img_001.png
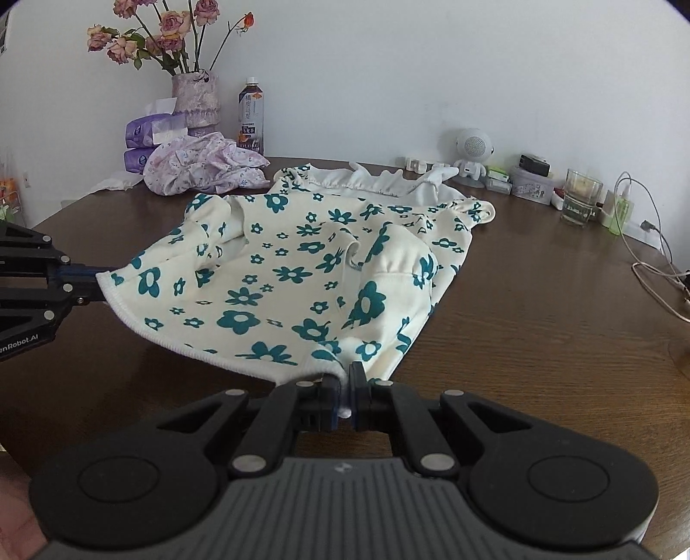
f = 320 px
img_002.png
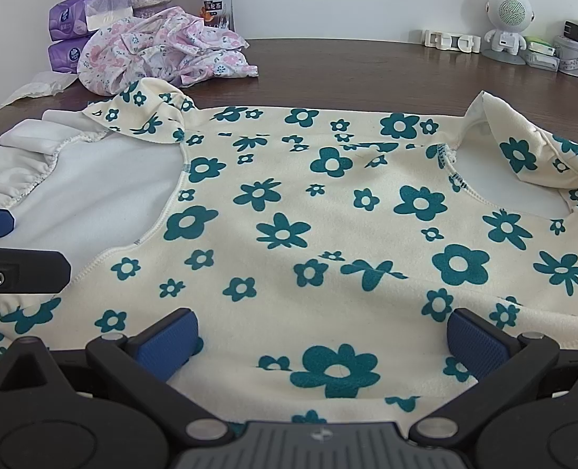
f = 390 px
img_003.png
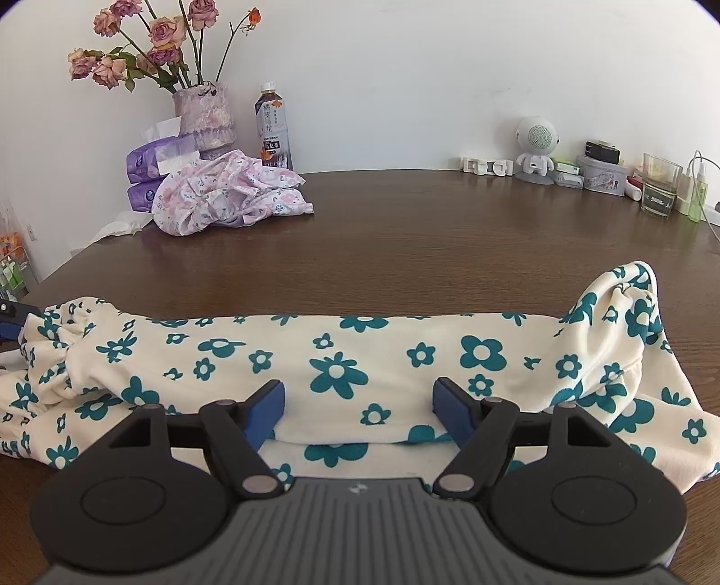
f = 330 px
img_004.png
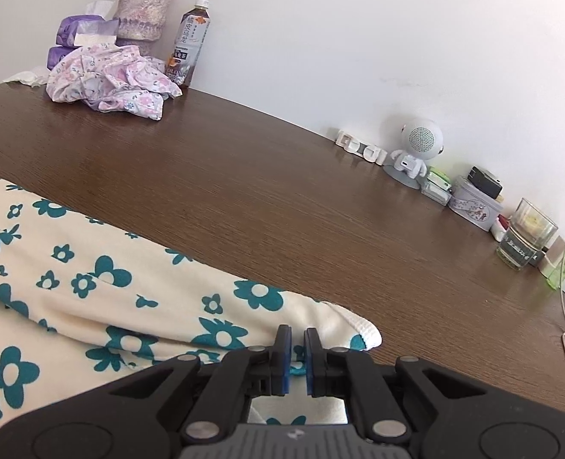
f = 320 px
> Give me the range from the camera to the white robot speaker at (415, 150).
~55.5 centimetres.
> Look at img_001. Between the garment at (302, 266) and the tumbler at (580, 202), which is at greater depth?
The tumbler.
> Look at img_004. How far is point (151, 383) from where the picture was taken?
~7.4 centimetres.
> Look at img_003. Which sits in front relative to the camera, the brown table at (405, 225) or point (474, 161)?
The brown table at (405, 225).
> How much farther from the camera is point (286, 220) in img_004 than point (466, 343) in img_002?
17.8 centimetres.
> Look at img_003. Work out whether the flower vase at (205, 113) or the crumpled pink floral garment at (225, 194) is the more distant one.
The flower vase.
